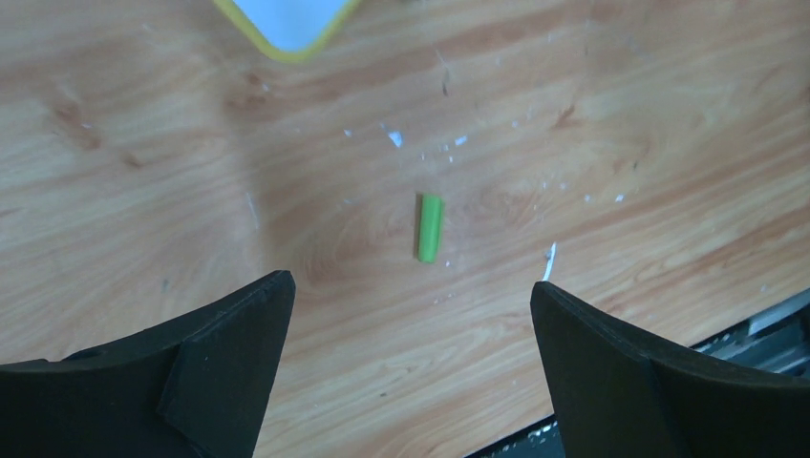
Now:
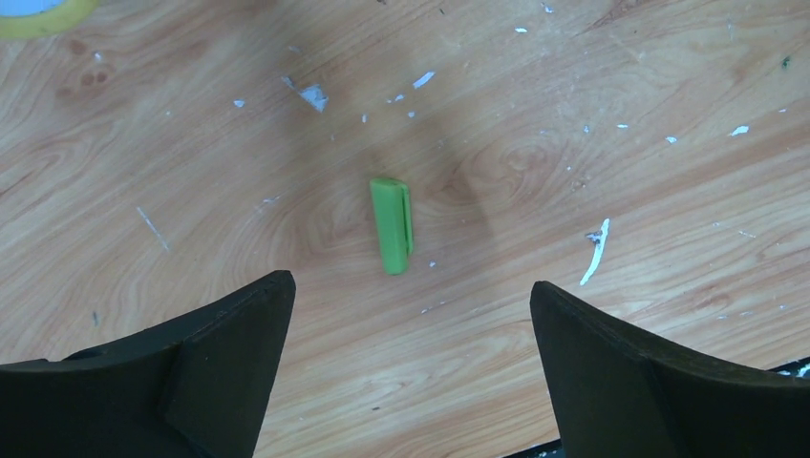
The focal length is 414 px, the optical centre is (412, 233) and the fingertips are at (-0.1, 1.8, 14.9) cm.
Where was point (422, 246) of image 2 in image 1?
[444, 248]
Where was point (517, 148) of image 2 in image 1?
[508, 190]
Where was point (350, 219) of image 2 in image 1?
[400, 222]
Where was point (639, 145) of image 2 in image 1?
[571, 199]
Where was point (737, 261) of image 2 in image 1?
[624, 281]
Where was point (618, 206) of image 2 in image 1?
[560, 235]
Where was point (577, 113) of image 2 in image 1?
[540, 174]
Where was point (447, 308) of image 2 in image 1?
[452, 301]
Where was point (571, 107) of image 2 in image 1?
[537, 170]
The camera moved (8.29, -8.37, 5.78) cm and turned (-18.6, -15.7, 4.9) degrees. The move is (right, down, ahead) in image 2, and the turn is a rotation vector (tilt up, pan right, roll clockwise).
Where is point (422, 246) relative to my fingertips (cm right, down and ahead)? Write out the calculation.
Same point in image 1: (444, 248)
Lens distortion: small
Corrected for the turn = (444, 248) rotated by (18.6, 15.7, -4.9) degrees = (564, 97)
Disparity in y = 97 - 246 = -149 px
Pixels from centre = 97 - 233 = -136 px
Depth = (focal length * move down - pixels from centre * move ahead) / disparity = (414 * (-8.37) - (-136) * 5.78) / (-149) = (-3465.18 - (-786.08)) / (-149) = -2679.1 / (-149) = 18.0 cm
Right of the camera = (x - centre x) * depth / focal length = (422 - 412) * 18.0 / 414 = 0.4 cm
Down from the camera = (y - centre y) * depth / focal length = (246 - 233) * 18.0 / 414 = 0.6 cm
From the fingertips = (right, down, depth) - fingertips = (0.4, 0.6, 18.0) - (-0.1, 1.8, 14.9) = (0.5, -1.2, 3.1) cm
Between the fingers? no
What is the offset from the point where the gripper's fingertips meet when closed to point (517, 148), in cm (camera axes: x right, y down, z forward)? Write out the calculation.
Same point in image 1: (508, 190)
Lens distortion: small
Corrected for the turn = (508, 190) rotated by (18.6, 15.7, -4.9) degrees = (646, 13)
Disparity in y = 13 - 148 = -135 px
Pixels from centre = 13 - 233 = -220 px
Depth = (focal length * move down - pixels from centre * move ahead) / disparity = (414 * (-8.37) - (-220) * 5.78) / (-135) = (-3465.18 - (-1271.6)) / (-135) = -2193.58 / (-135) = 16.2 cm
Right of the camera = (x - centre x) * depth / focal length = (517 - 412) * 16.2 / 414 = 4.1 cm
Down from the camera = (y - centre y) * depth / focal length = (148 - 233) * 16.2 / 414 = -3.3 cm
From the fingertips = (right, down, depth) - fingertips = (4.1, -3.3, 16.2) - (-0.1, 1.8, 14.9) = (4.2, -5.1, 1.3) cm
Between the fingers? no
